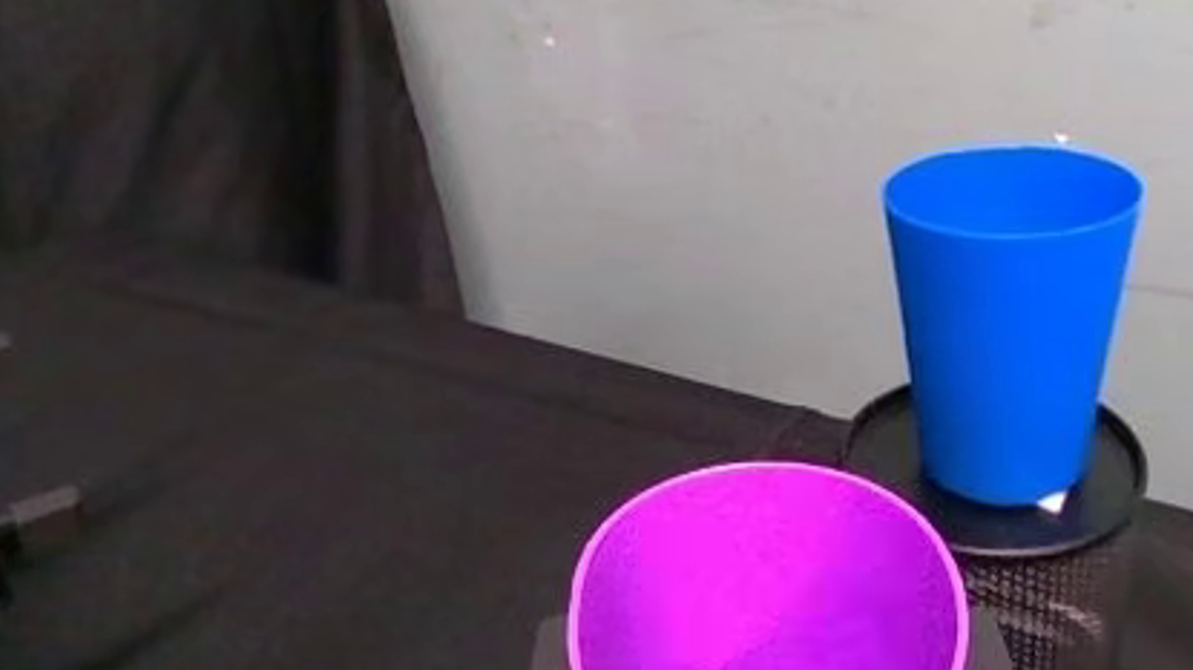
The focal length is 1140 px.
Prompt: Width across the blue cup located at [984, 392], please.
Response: 2 inches

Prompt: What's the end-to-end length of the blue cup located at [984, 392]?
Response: 4 inches

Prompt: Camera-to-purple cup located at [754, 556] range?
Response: 7 inches

